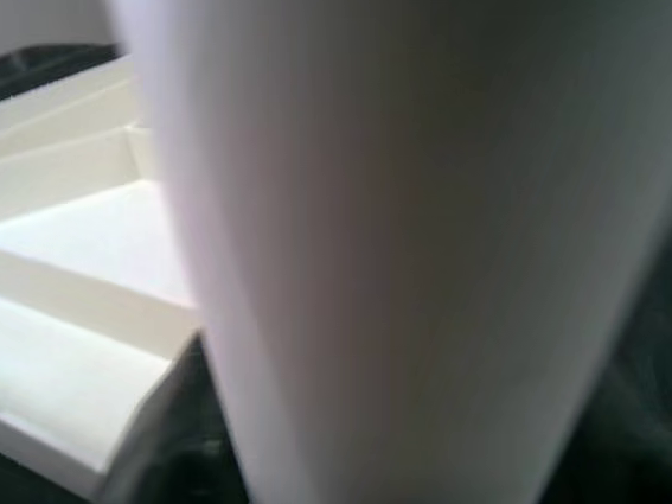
In this picture, how far from the camera is pixel x=179, y=45?
Options: 2.0 inches | 20.0 inches | 9.2 inches | 4.3 inches
2.0 inches
Give me the range from the camera to pixel x=491, y=157.
Options: 1.0 inches | 0.6 inches | 1.8 inches | 0.4 inches
1.8 inches
How far back from the lens is pixel x=204, y=459?
Options: 2.3 inches | 1.4 inches | 3.9 inches
2.3 inches
How far is pixel x=601, y=82 from pixel x=418, y=0?
Options: 0.3 inches | 0.7 inches
0.7 inches
please estimate depth for pixel x=418, y=0
Options: 0.9 inches | 1.6 inches
1.6 inches
